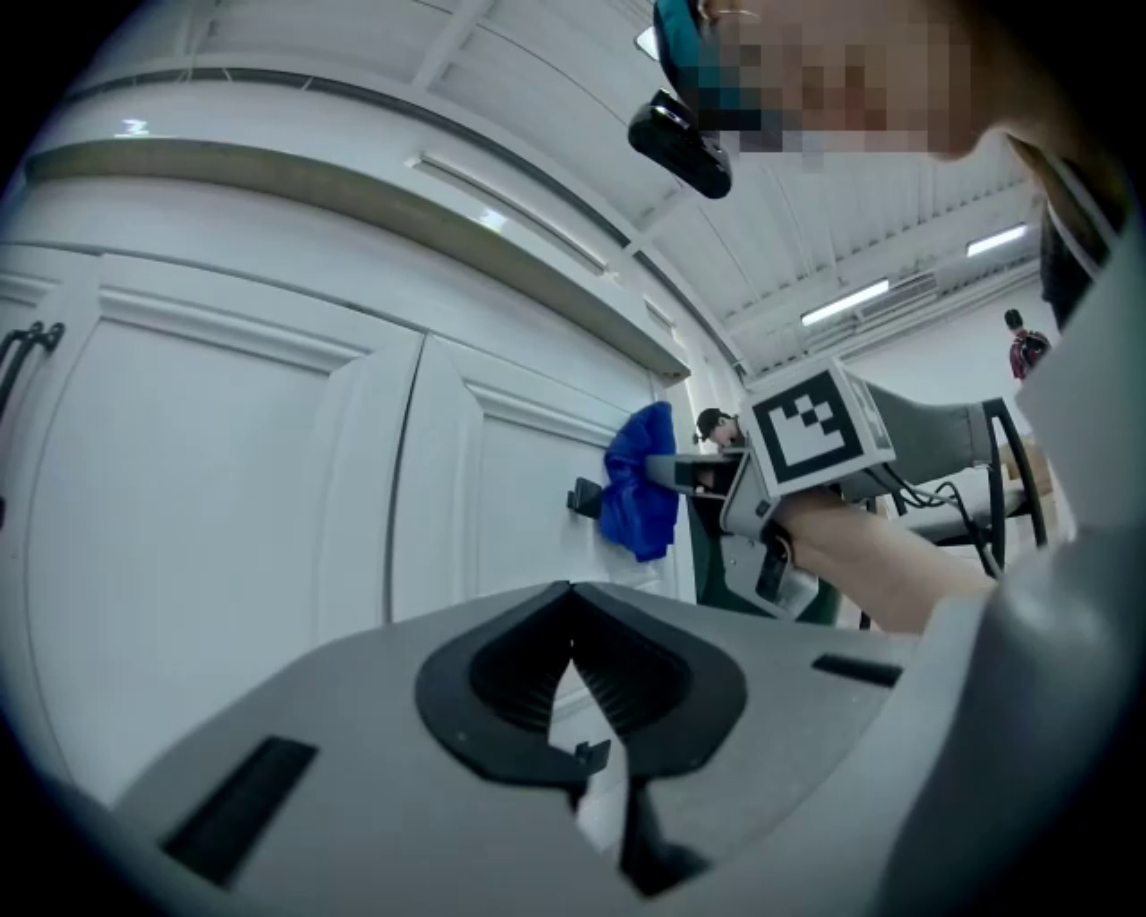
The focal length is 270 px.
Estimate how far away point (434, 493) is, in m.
0.151
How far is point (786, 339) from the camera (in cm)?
268.6
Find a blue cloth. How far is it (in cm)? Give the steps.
Location: (638, 511)
Edges: (635, 553), (647, 407)
Size in pixels = √((647 − 635)² + (553 − 407)²) = 146 px
Physical size ≈ 14.3 cm
Distance = focal length × physical size / size in pixels = 270 × 14.3 / 146 = 26.4 cm
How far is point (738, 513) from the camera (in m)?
0.152
